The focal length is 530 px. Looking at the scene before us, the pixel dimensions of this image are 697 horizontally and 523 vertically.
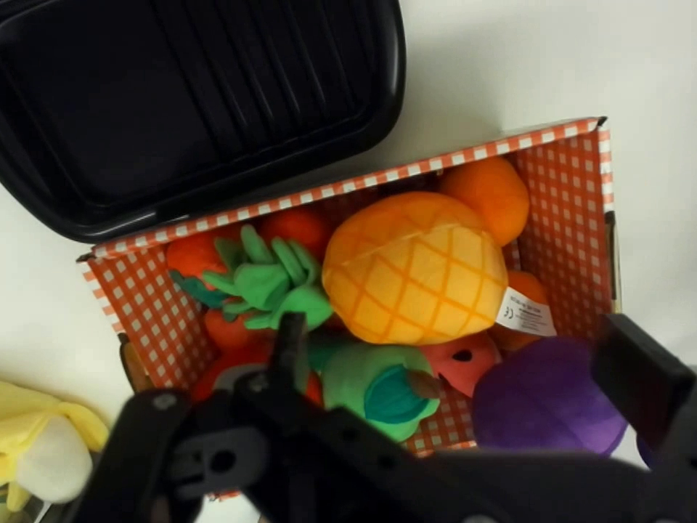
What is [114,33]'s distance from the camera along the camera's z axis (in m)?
0.314

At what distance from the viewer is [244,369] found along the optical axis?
0.992 ft

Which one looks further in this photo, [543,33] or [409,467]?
[543,33]

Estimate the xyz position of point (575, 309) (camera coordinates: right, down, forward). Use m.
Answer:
(0.137, 0.029, 0.322)

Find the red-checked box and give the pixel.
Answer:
[343,190]

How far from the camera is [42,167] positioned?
332mm

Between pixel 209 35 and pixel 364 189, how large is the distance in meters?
0.133

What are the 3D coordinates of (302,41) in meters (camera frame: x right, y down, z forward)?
(-0.028, -0.132, 0.319)

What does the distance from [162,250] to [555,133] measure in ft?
0.753

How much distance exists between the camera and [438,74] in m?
0.331

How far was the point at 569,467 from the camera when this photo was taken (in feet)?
0.305

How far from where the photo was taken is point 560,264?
0.321 m

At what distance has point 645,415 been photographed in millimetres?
132

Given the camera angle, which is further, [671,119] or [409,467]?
[671,119]

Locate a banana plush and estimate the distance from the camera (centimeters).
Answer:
[16, 436], 37.5 centimeters

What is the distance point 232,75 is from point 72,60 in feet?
0.313

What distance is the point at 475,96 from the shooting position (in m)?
0.336

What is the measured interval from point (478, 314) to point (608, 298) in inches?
2.90
